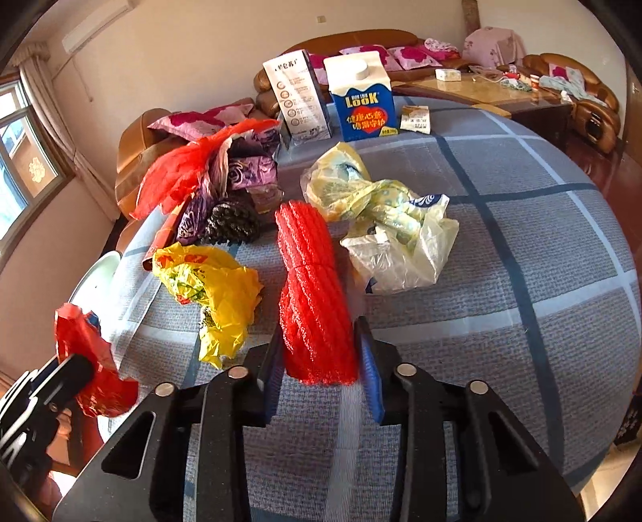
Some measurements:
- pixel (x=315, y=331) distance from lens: 103 mm
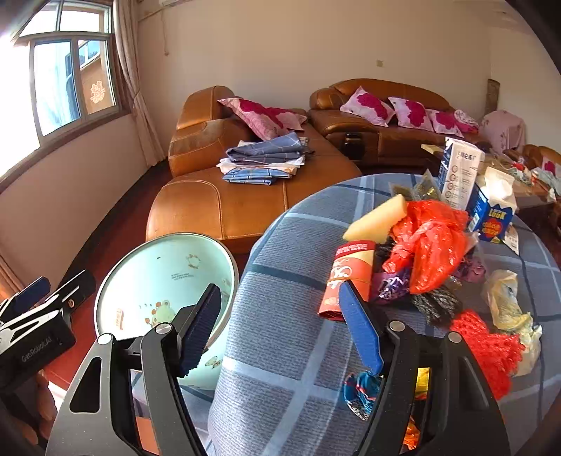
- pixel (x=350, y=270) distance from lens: 198 mm
